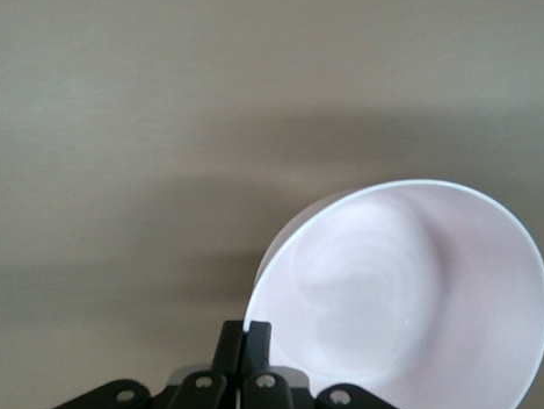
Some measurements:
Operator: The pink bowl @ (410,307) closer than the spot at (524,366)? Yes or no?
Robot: no
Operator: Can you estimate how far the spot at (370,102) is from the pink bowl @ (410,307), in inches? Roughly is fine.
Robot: around 4 inches
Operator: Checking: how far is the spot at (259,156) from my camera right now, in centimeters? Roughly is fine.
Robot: around 25 centimeters
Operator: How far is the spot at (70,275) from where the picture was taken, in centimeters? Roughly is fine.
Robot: around 25 centimeters
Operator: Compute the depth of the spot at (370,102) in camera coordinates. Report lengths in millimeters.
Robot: around 253 millimeters
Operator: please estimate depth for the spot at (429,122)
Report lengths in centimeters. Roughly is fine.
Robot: around 26 centimeters
